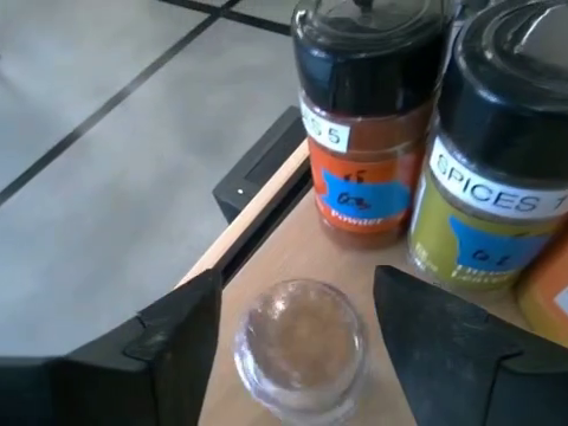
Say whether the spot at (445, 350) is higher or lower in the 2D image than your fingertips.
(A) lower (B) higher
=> (A) lower
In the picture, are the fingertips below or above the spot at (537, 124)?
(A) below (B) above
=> (A) below
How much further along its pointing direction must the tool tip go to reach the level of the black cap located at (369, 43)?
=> 0.6 cm
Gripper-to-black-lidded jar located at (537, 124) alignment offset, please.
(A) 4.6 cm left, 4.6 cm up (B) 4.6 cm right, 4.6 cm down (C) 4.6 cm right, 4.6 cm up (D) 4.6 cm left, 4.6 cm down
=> (C) 4.6 cm right, 4.6 cm up
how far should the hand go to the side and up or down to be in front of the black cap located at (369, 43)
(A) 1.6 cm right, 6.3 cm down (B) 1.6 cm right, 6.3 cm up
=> (B) 1.6 cm right, 6.3 cm up
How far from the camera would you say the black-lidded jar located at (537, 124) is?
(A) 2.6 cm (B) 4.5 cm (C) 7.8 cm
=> (C) 7.8 cm
